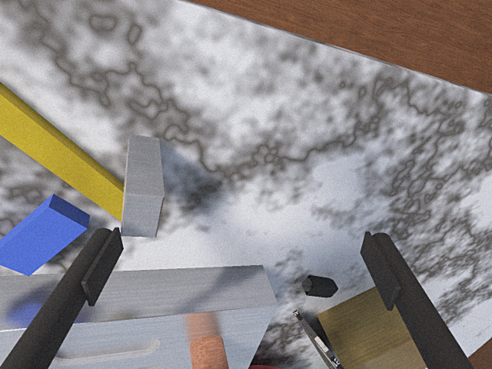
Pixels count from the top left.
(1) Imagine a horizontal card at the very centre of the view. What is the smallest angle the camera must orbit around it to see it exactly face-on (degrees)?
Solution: 39
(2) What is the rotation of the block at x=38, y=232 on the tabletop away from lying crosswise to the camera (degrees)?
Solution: 36
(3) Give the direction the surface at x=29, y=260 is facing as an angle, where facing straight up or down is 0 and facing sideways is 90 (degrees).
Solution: 0
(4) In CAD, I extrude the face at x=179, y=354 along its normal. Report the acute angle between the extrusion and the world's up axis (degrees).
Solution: 0
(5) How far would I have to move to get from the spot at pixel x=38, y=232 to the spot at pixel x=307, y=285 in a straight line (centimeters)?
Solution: 22.3
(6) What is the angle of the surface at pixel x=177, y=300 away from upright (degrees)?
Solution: 0
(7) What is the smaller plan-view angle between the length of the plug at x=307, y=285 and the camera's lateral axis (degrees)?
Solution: 29
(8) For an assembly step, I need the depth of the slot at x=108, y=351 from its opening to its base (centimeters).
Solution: 0.5
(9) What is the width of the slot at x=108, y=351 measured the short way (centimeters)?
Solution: 2.5
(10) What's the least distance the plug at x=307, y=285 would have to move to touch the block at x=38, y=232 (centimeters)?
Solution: 18.8
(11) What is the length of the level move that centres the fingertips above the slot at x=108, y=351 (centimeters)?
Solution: 15.1
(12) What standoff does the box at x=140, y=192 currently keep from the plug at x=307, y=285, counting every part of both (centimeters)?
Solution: 17.3
